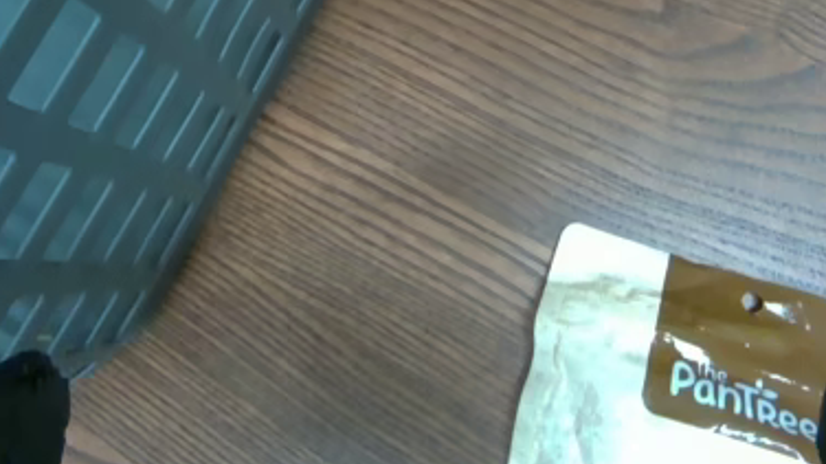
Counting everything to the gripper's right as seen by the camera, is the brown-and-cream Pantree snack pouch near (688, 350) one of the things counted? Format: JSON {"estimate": "yes"}
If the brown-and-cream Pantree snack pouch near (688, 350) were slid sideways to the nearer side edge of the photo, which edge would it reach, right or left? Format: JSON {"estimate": "right"}
